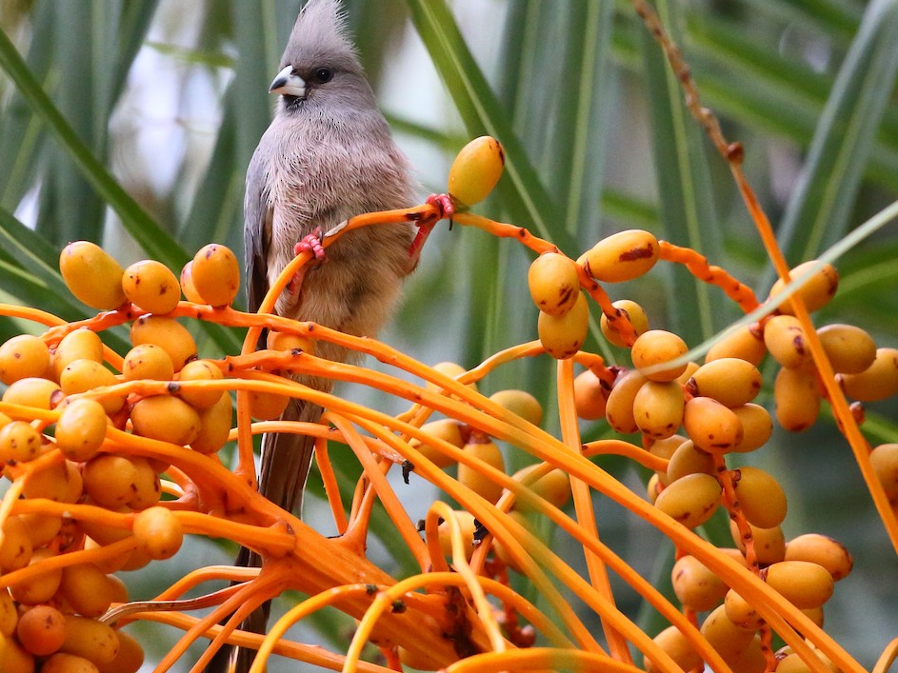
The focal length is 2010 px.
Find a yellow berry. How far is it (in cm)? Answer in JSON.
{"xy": [121, 482], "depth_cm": 74.0}
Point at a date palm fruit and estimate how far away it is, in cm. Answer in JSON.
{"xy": [622, 256], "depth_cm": 79.1}
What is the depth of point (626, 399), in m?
0.810
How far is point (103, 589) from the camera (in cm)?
75.1
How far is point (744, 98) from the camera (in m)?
1.187
